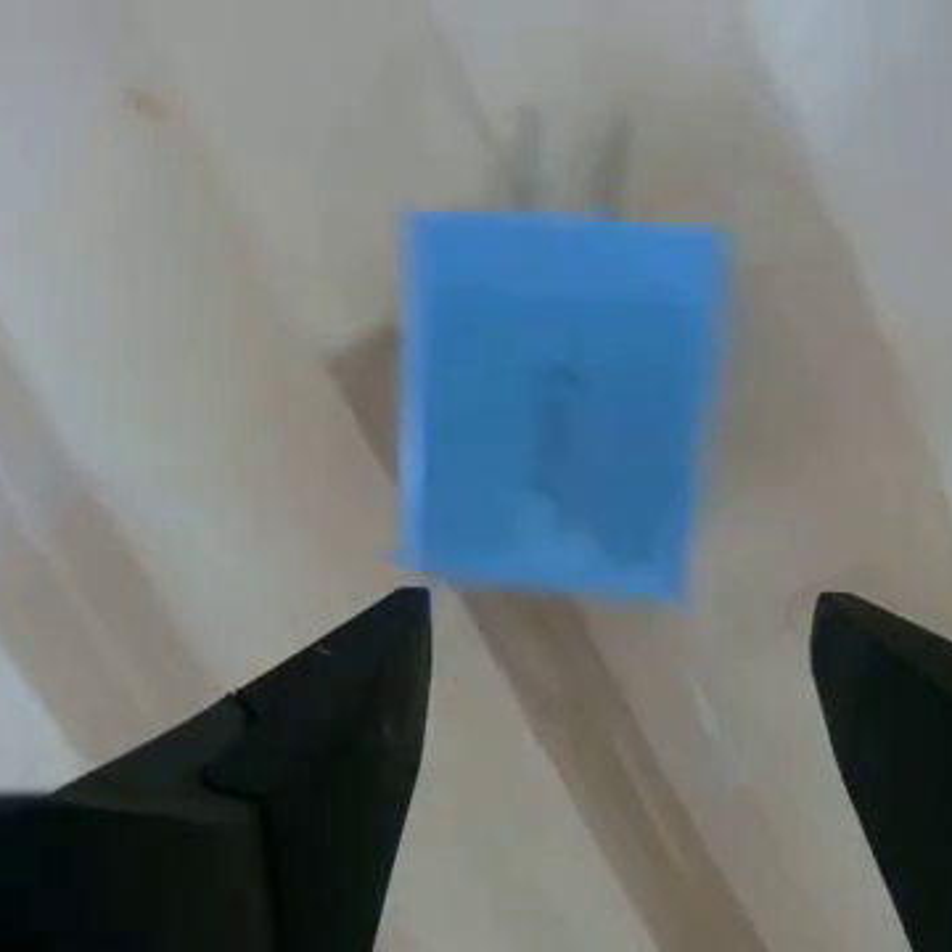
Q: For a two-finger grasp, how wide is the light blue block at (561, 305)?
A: Just about 4.4 centimetres.
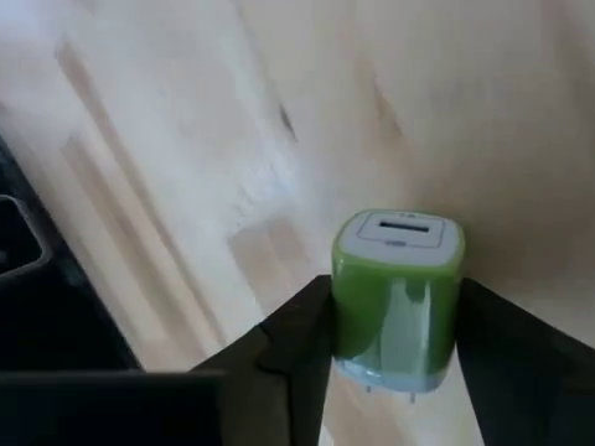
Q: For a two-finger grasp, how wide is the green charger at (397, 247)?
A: Just about 2.7 centimetres.
